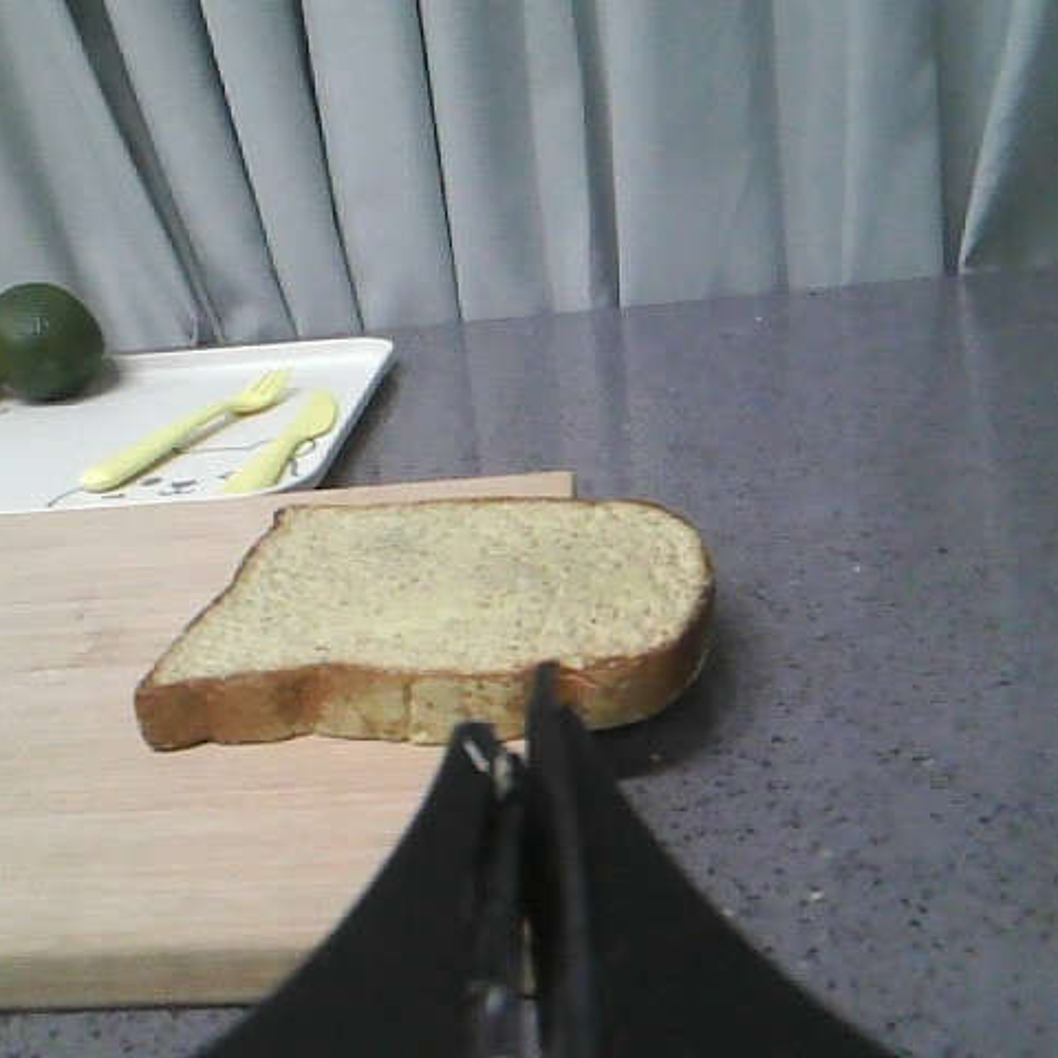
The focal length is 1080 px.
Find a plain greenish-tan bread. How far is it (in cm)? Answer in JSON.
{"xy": [397, 622], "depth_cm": 28.7}
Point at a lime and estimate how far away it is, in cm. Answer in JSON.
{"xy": [45, 347], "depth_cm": 63.5}
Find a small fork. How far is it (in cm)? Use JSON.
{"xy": [113, 472], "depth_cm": 50.6}
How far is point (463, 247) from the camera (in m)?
0.758
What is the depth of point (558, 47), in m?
0.707
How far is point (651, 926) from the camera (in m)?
0.074
